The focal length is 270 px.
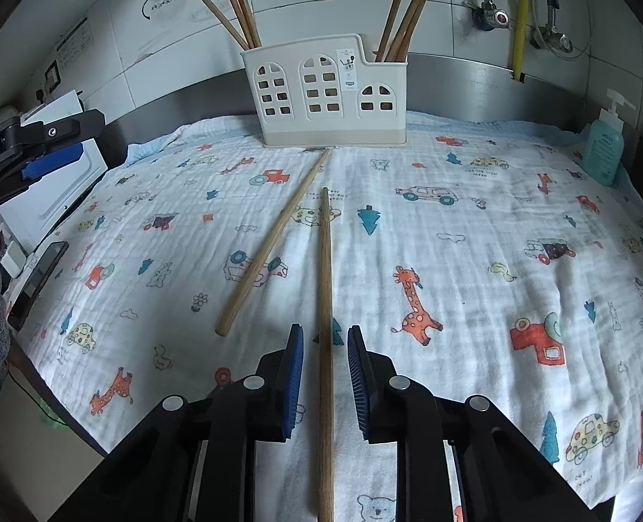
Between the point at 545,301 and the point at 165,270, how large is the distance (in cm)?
28.3

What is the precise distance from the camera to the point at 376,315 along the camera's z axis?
146mm

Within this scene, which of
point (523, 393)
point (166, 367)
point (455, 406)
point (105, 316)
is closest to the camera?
point (455, 406)

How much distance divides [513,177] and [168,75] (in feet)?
2.02

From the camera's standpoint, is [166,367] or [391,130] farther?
[391,130]

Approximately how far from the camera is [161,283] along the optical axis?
7.31 inches

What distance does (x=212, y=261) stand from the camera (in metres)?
0.20

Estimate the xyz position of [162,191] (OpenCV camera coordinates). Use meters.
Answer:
(-0.211, -0.093, 0.301)

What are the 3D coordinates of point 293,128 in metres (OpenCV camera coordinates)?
(-0.035, -0.168, 0.306)

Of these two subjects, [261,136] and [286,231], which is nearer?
[286,231]

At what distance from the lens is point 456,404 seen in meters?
0.07

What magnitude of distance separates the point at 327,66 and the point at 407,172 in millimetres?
147

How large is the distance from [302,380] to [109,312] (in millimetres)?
178

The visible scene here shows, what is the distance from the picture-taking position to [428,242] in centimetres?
17.9

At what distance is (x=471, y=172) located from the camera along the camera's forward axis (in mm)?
239

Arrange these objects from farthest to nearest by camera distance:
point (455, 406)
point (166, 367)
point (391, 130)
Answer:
1. point (391, 130)
2. point (166, 367)
3. point (455, 406)

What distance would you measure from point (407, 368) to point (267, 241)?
0.431ft

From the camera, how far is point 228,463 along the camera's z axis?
0.04 metres

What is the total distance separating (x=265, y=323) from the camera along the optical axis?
0.15 meters

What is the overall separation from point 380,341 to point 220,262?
130mm

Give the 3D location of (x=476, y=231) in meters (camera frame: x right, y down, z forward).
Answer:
(0.120, -0.023, 0.180)

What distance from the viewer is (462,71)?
0.31 meters

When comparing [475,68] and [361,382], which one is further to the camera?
[475,68]
